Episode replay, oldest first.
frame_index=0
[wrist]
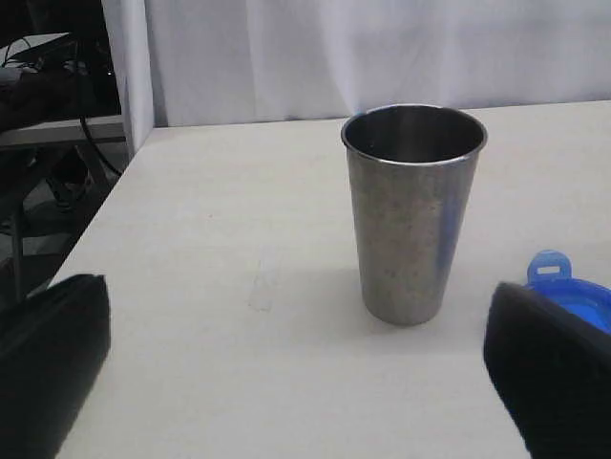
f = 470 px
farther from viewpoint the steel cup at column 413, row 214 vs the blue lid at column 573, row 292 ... the blue lid
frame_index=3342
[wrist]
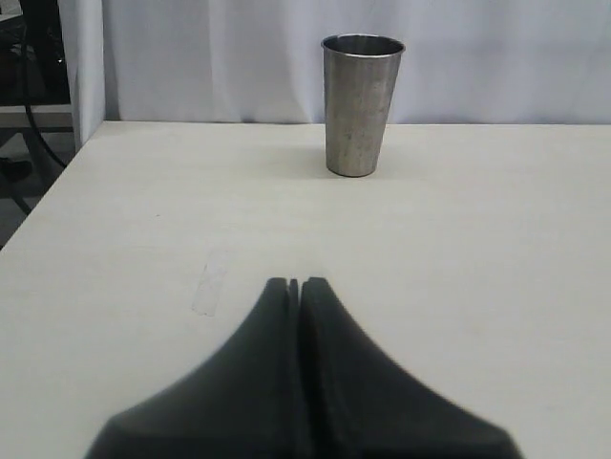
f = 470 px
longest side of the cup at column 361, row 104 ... 15.9 cm
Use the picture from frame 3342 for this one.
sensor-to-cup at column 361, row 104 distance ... 48.9 cm
